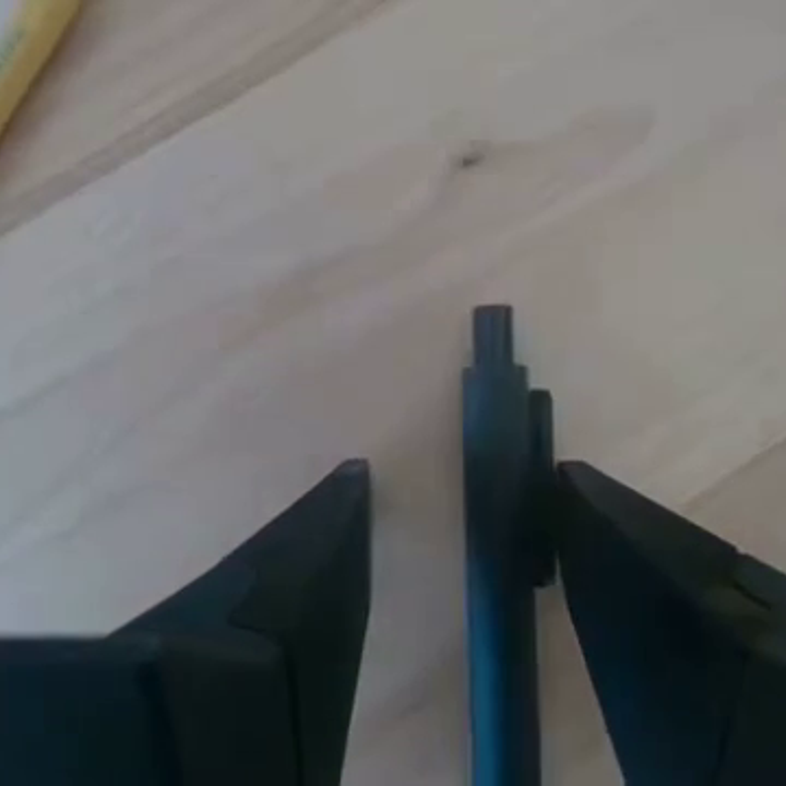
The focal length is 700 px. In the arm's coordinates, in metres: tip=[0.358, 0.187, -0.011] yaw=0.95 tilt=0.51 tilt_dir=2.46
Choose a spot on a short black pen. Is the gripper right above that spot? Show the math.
Short black pen: at (501, 514)
Going straight down, the gripper lands at: (460, 511)
Gap right in the image ≈ 0.005 m
Gap up in the image ≈ 0.000 m
Image right, in the arm's axes = (cos(yaw), sin(yaw)) = (cos(0.95), sin(0.95)) = (0.582, 0.813)
Image up, in the arm's axes = (-sin(yaw), cos(yaw)) = (-0.813, 0.582)
Move = gap right * image right + gap up * image up = 0.005 * (0.582, 0.813) + 0.000 * (-0.813, 0.582) = (0.003, 0.004) m
Target = tip + move = (0.358, 0.187) + (0.003, 0.004) = (0.361, 0.191) m
Length of the move = sqrt(0.003^2 + 0.004^2) = 0.005 m
Lined up (within 0.02 m)? 0.005 < 0.02, so yes
